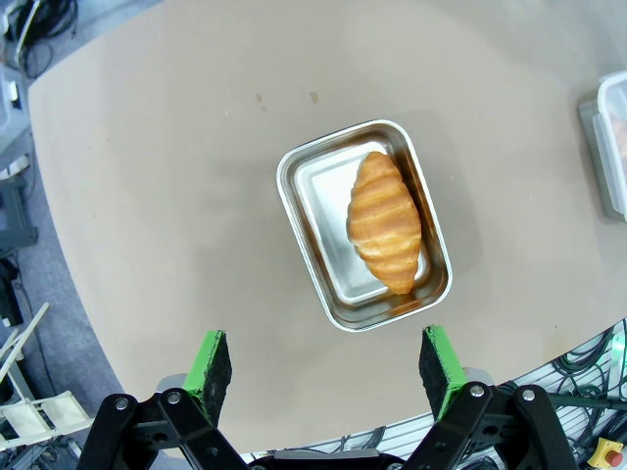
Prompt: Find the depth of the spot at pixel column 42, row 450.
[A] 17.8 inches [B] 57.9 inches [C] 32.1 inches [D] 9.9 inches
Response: [B]

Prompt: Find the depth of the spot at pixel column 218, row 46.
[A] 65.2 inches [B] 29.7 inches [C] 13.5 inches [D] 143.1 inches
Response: [C]

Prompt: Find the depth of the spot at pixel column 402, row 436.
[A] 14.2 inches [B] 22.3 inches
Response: [B]

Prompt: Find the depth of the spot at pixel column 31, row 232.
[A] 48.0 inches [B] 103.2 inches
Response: [A]

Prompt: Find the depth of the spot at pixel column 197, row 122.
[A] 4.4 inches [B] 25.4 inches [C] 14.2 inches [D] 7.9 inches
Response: [C]

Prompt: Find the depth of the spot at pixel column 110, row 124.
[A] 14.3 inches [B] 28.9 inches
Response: [A]

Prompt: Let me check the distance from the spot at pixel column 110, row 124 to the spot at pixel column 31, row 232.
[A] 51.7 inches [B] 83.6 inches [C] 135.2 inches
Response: [A]

